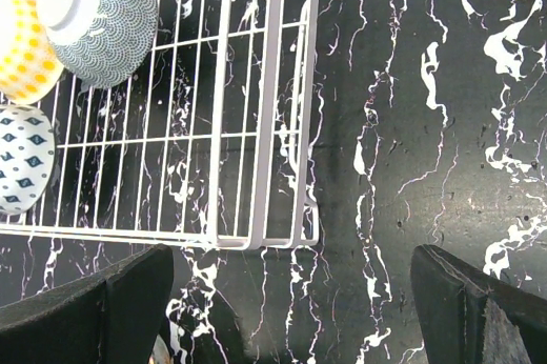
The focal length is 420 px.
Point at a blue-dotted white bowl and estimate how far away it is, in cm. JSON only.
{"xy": [15, 135], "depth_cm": 38.8}
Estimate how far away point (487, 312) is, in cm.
8.9
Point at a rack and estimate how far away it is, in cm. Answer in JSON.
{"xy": [188, 154], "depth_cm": 39.8}
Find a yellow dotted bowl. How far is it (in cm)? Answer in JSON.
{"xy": [17, 59], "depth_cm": 39.5}
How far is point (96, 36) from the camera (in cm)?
34.3
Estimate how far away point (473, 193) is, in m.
0.29
